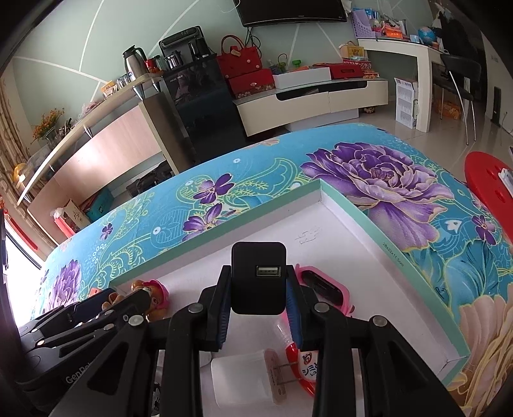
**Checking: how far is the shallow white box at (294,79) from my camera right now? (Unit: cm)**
Approximately 103.6 cm

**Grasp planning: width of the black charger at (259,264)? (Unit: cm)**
Approximately 3.1 cm

